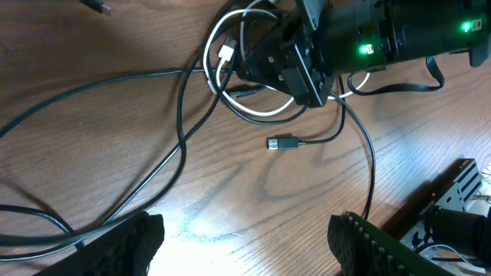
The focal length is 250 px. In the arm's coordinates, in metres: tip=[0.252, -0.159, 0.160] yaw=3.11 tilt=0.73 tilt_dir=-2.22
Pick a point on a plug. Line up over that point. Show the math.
Plug: at (281, 142)
Going straight down, the gripper lands at: (166, 189)
Gap right in the picture ~ 0.132 m
Gap up in the picture ~ 0.053 m
Picture right, in the arm's axes = (cos(yaw), sin(yaw)) = (cos(3.11), sin(3.11)) = (-1.000, 0.032)
Picture up, in the arm's axes = (-sin(yaw), cos(yaw)) = (-0.032, -1.000)
Move = gap right * picture right + gap up * picture up = 0.132 * (-1.000, 0.032) + 0.053 * (-0.032, -1.000) = (-0.134, -0.049) m
Target = tip + move = (0.252, -0.159) + (-0.134, -0.049) = (0.118, -0.208) m
Distance to move = sqrt((-0.134)**2 + (-0.049)**2) = 0.143 m
Lined up already (within 0.02 m)? 0.143 >= 0.02, so no
